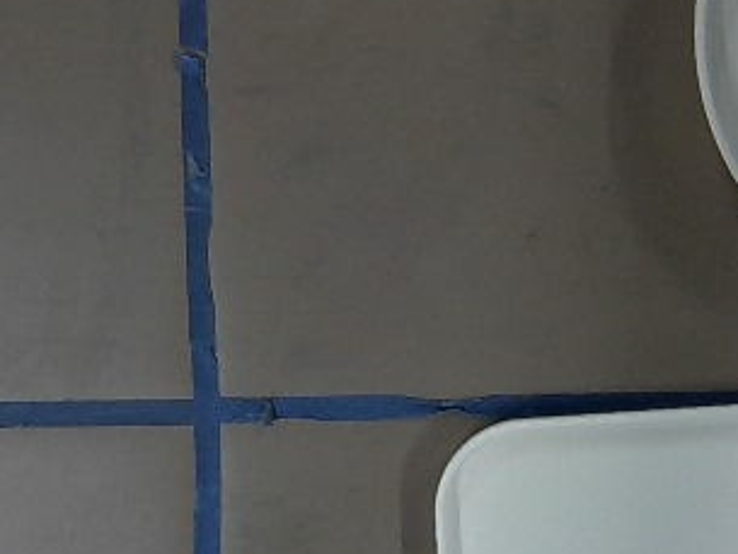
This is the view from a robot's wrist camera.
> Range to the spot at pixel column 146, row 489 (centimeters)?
It's 43.1 cm away.
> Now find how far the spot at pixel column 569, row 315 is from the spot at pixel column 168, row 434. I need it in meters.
0.160 m
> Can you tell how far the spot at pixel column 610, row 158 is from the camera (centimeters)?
Estimated at 42.2 cm.
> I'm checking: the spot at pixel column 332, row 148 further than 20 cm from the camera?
Yes
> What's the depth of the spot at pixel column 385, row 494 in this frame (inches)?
Approximately 17.1 in.
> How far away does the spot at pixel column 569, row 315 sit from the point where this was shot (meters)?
Roughly 0.429 m from the viewpoint.
